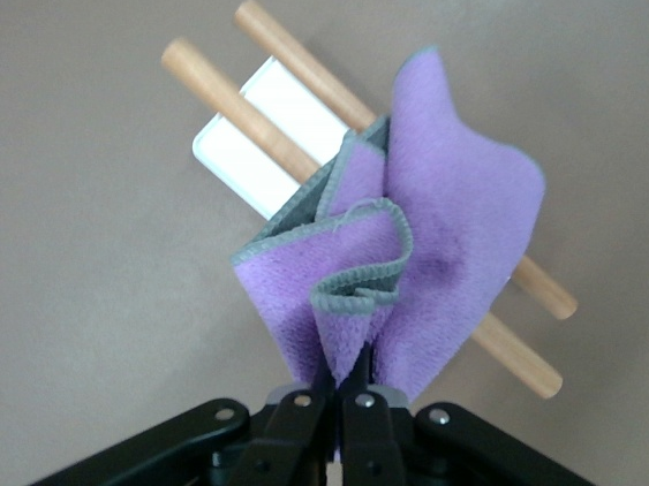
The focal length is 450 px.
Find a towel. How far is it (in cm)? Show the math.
Location: (393, 250)
Endpoints: (318, 172), (481, 317)
Apparent size = sqrt((481 - 318)^2 + (317 - 172)^2) = 218 px
Physical size: about 8.9 cm
Depth = focal length * physical size / apparent size = 450 * 8.9 / 218 = 18.4 cm
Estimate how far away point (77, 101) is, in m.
0.307
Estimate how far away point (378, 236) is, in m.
0.166
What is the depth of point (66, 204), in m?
0.307
